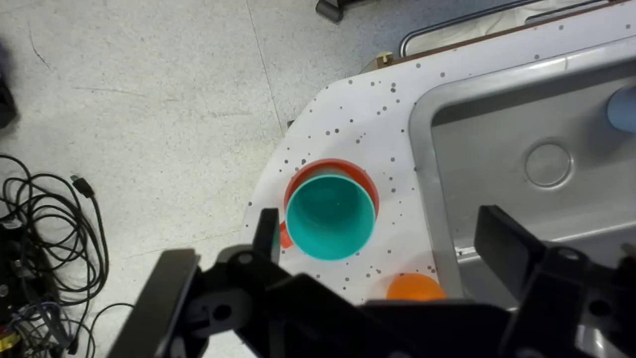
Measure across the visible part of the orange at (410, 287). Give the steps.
Physical size ≈ 3.5 cm
Edge pixels: (389, 287), (440, 287)
Size in the image = 440 - 389 = 51 px
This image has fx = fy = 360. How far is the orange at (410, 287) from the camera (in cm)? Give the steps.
Depth = focal length * physical size / size in the image = 360 * 3.5 / 51 = 24.7 cm
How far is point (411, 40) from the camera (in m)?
0.361
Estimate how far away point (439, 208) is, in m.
0.269
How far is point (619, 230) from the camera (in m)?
0.311
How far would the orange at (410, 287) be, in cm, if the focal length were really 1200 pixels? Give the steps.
Depth = focal length * physical size / size in the image = 1200 * 3.5 / 51 = 82.4 cm
